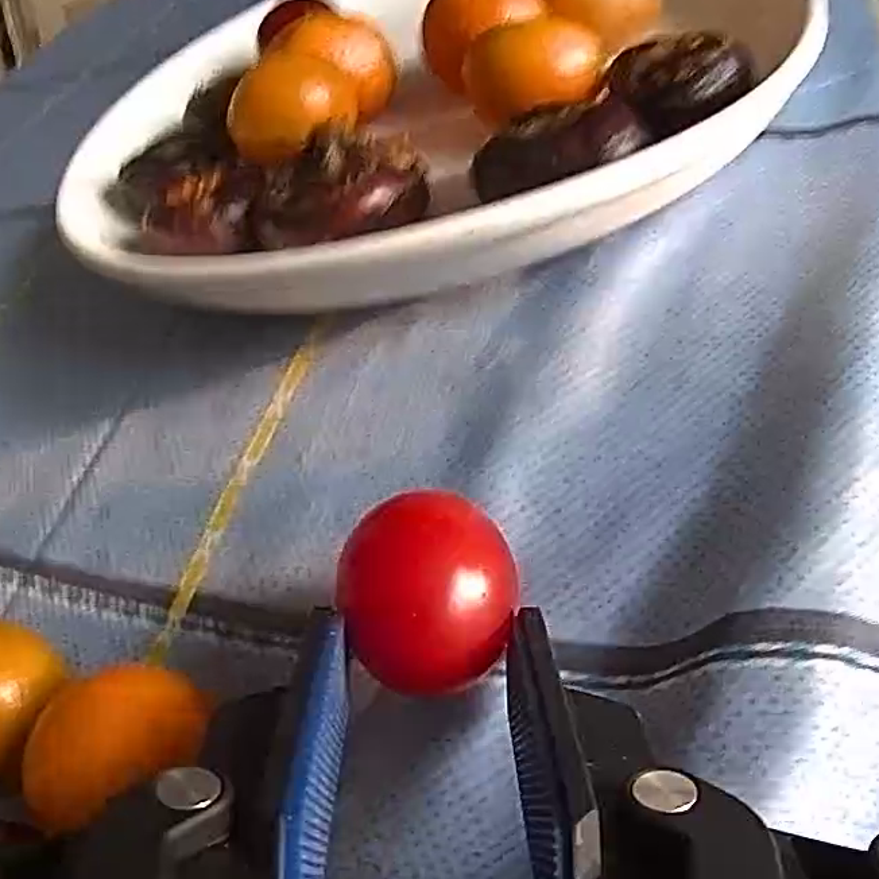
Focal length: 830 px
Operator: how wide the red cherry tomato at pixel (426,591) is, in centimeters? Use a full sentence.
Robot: The red cherry tomato at pixel (426,591) has a width of 2.7 cm.
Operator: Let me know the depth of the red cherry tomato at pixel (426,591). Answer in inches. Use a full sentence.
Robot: In this image, the depth of the red cherry tomato at pixel (426,591) is roughly 4.5 in.
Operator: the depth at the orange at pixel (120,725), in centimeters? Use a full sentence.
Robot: Along the camera's viewing axis, the orange at pixel (120,725) is 11.5 cm out.
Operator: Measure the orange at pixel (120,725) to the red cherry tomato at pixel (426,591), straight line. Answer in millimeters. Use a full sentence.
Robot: distance from the orange at pixel (120,725) to the red cherry tomato at pixel (426,591) is roughly 52 mm
